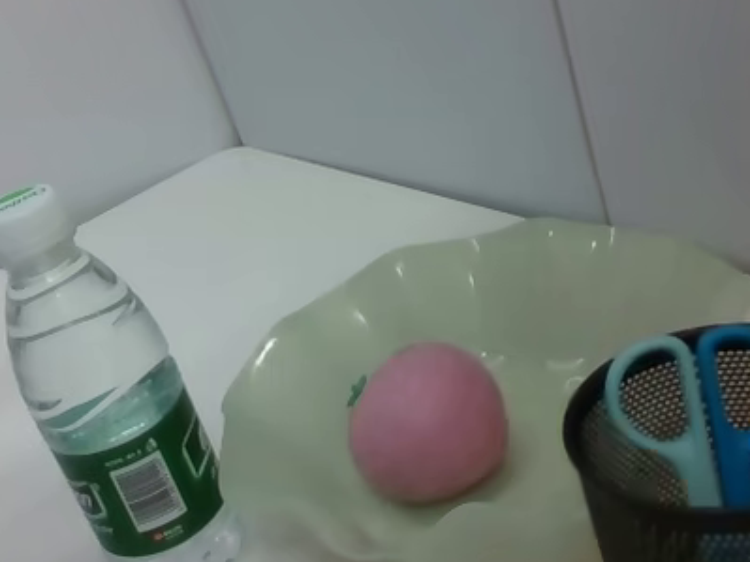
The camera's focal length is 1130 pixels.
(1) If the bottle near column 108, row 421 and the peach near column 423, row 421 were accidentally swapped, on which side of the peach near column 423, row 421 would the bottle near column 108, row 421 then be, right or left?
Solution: Right
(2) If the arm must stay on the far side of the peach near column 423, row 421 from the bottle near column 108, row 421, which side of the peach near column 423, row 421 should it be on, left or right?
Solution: Right
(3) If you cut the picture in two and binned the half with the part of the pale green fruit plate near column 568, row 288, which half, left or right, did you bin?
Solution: Right
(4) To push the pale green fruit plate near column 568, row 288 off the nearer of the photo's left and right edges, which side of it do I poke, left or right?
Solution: Left
